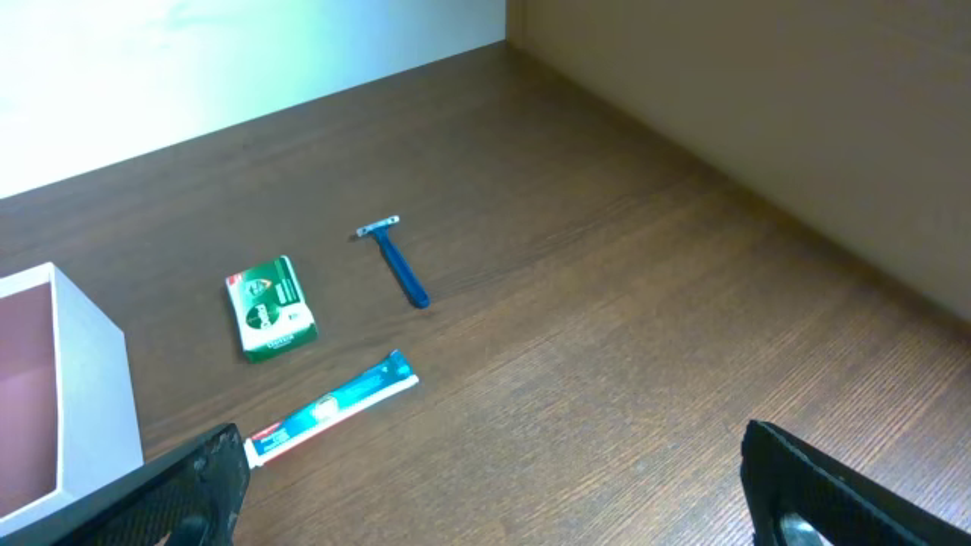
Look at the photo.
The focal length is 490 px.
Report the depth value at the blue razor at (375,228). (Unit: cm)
That's 49.9 centimeters.
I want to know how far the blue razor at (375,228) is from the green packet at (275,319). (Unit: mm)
Close to 142 millimeters.
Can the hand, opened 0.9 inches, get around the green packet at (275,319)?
No.
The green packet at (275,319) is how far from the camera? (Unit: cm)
The green packet at (275,319) sits about 40.2 centimeters away.
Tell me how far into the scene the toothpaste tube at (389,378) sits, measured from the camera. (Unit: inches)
Roughly 15.1 inches.
